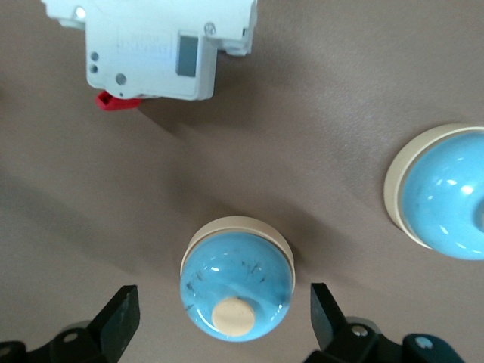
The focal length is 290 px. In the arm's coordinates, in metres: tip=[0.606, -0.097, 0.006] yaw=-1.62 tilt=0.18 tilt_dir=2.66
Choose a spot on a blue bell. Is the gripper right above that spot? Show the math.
Blue bell: pixel (237, 279)
Where the gripper would land: (224, 289)
Gap right in the image ≈ 0.010 m
Gap up in the image ≈ 0.024 m
Image right, in the arm's axes = (cos(yaw), sin(yaw)) = (cos(-1.62), sin(-1.62)) = (-0.049, -0.999)
Image up, in the arm's axes = (-sin(yaw), cos(yaw)) = (0.999, -0.049)
Move = gap right * image right + gap up * image up = 0.010 * (-0.049, -0.999) + 0.024 * (0.999, -0.049) = (0.023, -0.011) m
New position = tip + move = (0.606, -0.097) + (0.023, -0.011) = (0.629, -0.108) m
Distance to move = sqrt(0.023^2 + (-0.011)^2) = 0.025 m
Lined up (within 0.02 m)? 0.025 >= 0.02, so no
